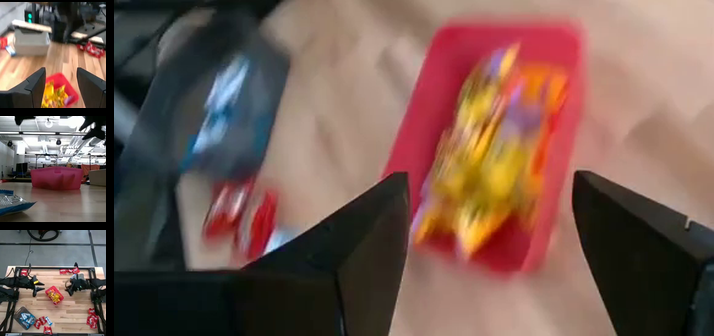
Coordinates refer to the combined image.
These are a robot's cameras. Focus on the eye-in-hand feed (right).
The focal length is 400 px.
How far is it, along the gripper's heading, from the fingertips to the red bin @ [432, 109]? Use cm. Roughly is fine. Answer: About 23 centimeters.
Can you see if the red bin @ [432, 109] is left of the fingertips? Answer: Yes.
